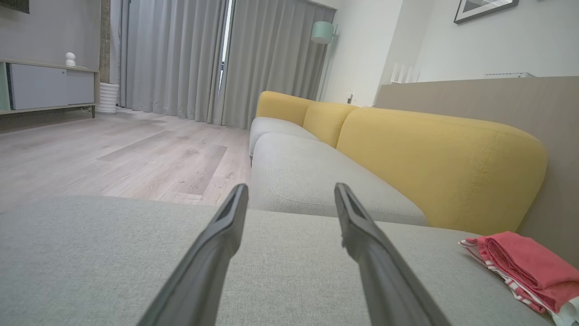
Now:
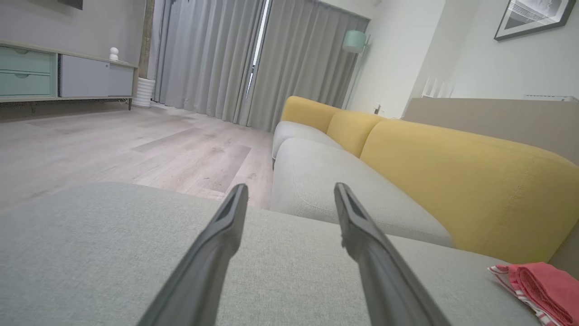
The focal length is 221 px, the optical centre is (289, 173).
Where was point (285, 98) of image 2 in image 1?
[258, 94]
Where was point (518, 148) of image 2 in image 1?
[480, 125]
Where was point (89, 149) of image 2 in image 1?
[51, 163]
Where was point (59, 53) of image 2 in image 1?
[8, 62]
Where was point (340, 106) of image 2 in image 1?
[314, 98]
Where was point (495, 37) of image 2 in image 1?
[455, 20]
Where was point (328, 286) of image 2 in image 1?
[301, 279]
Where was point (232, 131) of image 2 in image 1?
[206, 132]
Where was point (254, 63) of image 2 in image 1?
[223, 60]
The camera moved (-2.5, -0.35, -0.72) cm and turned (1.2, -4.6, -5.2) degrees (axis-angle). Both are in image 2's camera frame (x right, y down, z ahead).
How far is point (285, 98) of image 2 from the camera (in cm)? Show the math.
In image 1: (258, 94)
Lens distortion: small
Corrected for the turn = (258, 94) rotated by (-1.2, 4.6, 5.2) degrees = (283, 98)
Shift in x = 283 − 285 = -2 px, too small to triangulate
Depth by eye ≈ 354.4 cm
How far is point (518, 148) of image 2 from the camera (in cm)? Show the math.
In image 1: (480, 125)
Lens distortion: too large to triangulate
Depth by eye ≈ 66.3 cm
